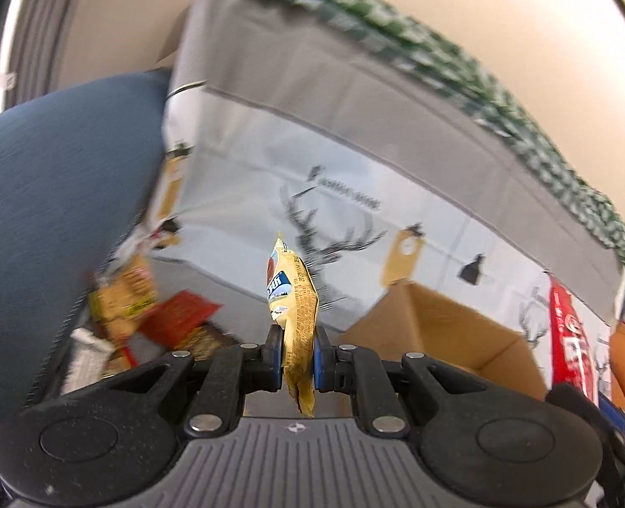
### i need the depth for the open cardboard box at [437, 334]
Its depth is about 40.9 centimeters.

### Can you see the yellow snack packet?
yes

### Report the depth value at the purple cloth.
I can't see the purple cloth here.

### How far does the camera sit from point [379, 332]?
The depth is 33.6 centimeters.

### Can the camera see the dark blue cushion right now?
yes

